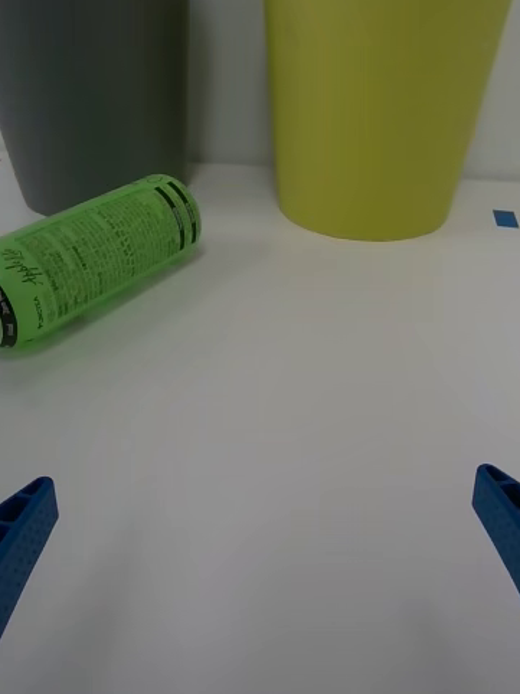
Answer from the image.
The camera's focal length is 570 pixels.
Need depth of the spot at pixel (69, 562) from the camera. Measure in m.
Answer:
0.231 m
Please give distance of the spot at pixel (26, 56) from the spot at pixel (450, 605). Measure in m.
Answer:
0.442 m
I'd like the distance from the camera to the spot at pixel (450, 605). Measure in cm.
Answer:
21.7 cm
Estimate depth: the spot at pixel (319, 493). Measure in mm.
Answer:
259 mm
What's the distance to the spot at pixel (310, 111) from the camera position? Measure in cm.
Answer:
42.0 cm
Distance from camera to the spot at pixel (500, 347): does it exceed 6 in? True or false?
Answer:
true
